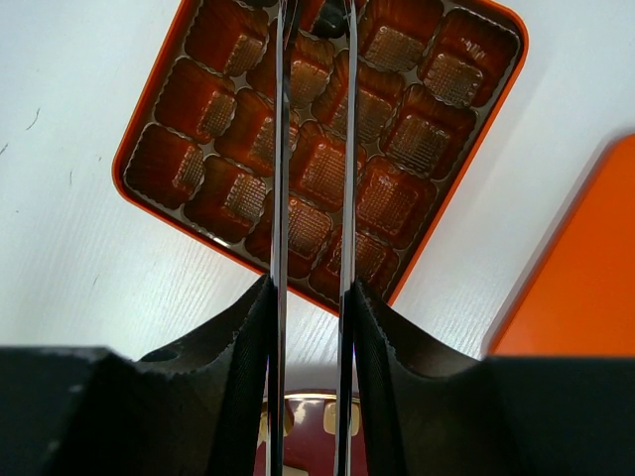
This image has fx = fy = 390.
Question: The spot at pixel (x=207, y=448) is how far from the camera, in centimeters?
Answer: 6.3cm

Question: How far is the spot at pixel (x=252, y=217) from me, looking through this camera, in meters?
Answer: 0.268m

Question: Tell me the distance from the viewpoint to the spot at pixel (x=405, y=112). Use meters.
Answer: 0.241m

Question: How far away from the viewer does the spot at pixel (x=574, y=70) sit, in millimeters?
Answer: 241mm

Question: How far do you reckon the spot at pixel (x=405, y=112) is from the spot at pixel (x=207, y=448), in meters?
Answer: 0.223m

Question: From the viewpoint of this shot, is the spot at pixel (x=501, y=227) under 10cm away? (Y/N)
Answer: N

